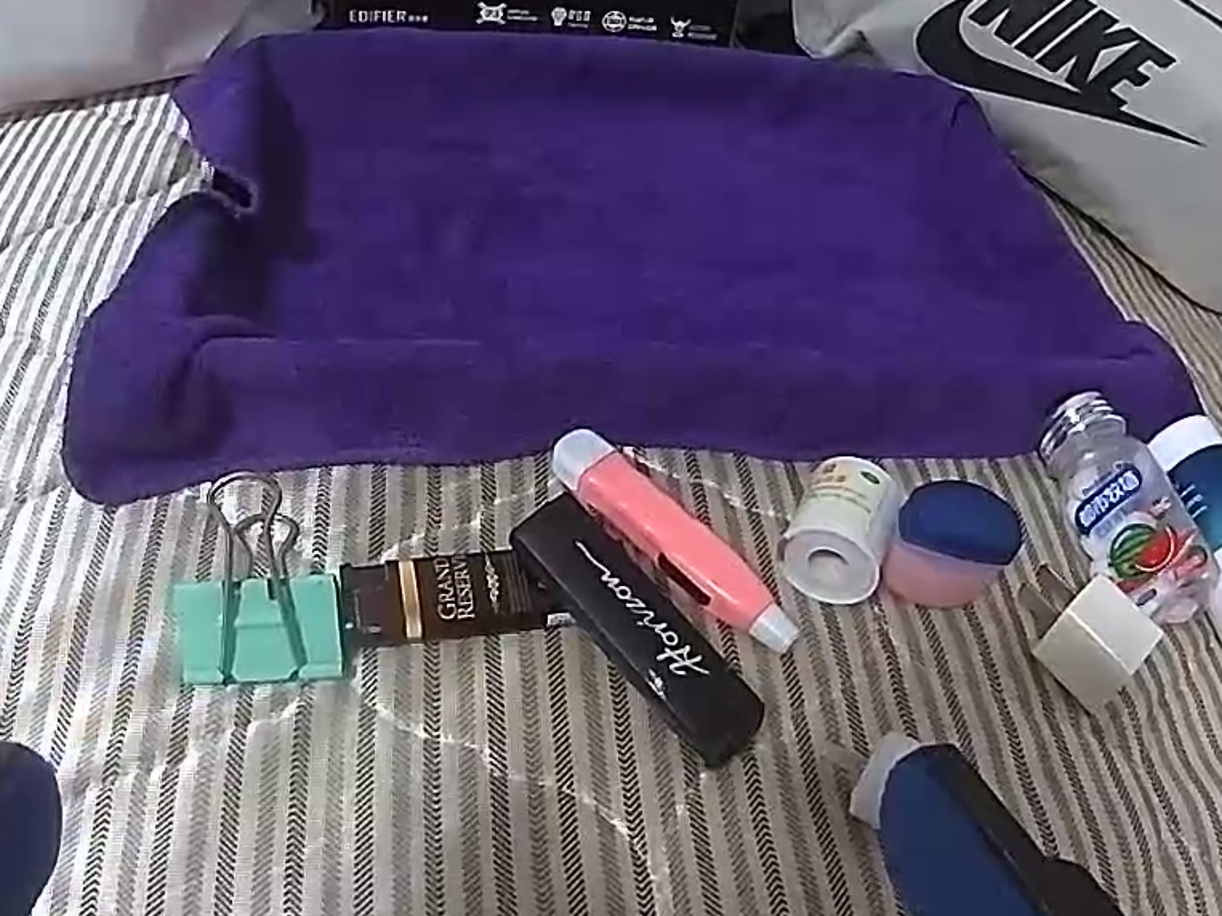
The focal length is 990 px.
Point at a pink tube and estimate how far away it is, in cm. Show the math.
Position in the image: (673, 540)
Opposite edges: (561, 441), (792, 643)
Size in the image = √((792 - 561)² + (643 - 441)²) = 307 px
Physical size ≈ 8.8 cm
Distance from the camera = focal length · physical size / size in the image = 990 · 8.8 / 307 = 28.4 cm
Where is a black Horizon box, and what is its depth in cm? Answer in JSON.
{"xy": [636, 633], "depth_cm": 23.8}
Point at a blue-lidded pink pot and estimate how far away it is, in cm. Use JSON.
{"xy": [956, 540], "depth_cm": 24.3}
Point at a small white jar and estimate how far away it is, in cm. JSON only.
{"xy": [841, 529], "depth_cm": 24.8}
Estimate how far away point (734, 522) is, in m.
0.282
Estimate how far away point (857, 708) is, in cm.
24.3
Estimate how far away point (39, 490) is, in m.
0.279
